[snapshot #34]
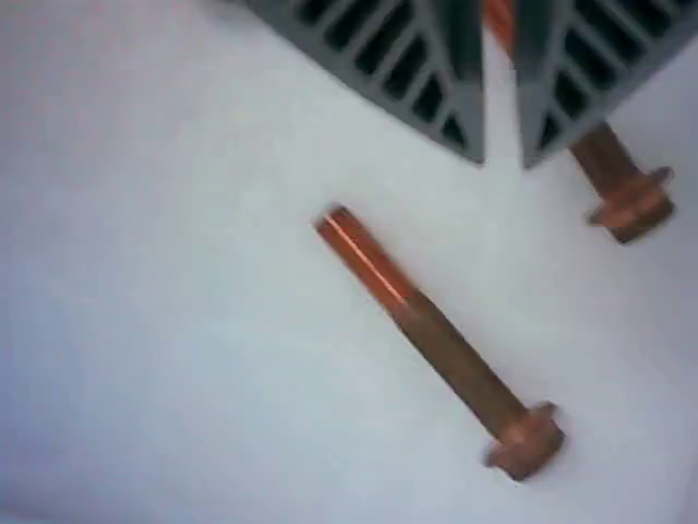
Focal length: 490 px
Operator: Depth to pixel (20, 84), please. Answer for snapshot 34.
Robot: 9.2 inches
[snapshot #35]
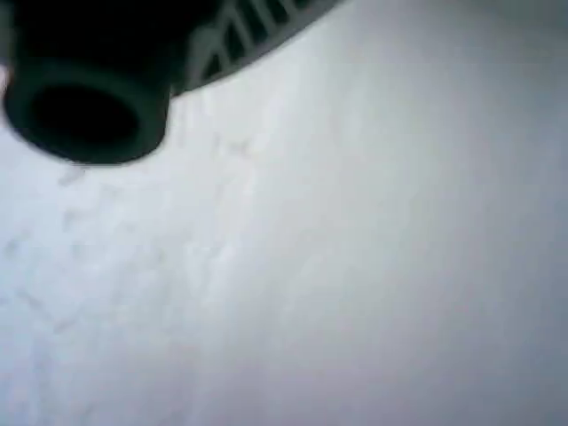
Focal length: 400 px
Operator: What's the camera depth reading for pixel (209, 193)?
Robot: 8.9 inches
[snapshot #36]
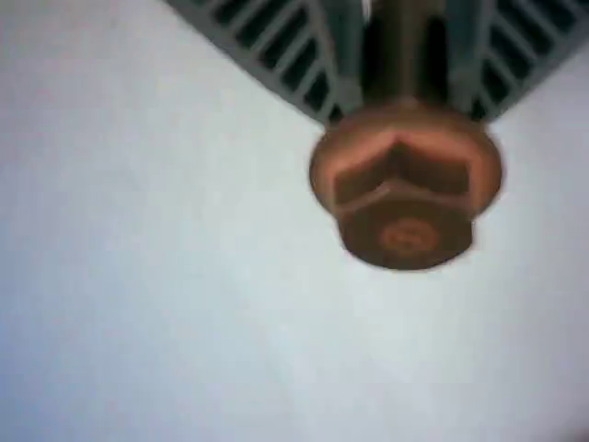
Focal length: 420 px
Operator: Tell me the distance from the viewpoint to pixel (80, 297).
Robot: 7.3 inches
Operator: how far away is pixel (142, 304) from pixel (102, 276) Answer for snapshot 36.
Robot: 0.8 inches
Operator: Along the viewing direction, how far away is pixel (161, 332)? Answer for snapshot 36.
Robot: 7.6 inches
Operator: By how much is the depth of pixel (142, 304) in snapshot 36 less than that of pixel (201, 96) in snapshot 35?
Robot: 1.2 inches
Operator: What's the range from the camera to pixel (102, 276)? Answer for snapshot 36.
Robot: 7.1 inches
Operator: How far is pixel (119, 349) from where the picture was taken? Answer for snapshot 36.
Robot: 7.8 inches
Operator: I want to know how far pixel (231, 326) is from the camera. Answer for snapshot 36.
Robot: 7.5 inches
